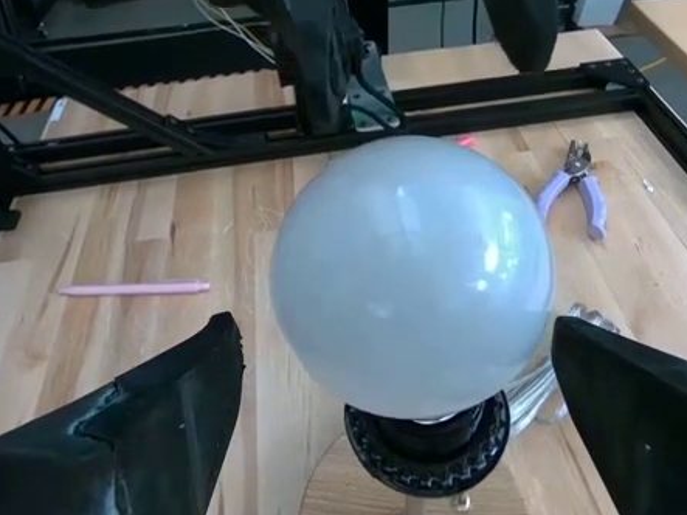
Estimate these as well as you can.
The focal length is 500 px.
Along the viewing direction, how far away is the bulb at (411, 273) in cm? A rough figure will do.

9 cm

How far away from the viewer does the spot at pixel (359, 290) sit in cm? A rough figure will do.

9 cm

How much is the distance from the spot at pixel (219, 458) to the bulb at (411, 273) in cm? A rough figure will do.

5 cm

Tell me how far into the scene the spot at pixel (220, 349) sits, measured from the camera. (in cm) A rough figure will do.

9 cm

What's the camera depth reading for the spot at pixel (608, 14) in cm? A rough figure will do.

137 cm

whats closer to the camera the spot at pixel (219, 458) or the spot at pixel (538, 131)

the spot at pixel (219, 458)

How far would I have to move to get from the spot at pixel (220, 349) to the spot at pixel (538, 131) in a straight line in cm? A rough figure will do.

50 cm

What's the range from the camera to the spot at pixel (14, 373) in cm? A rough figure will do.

38 cm

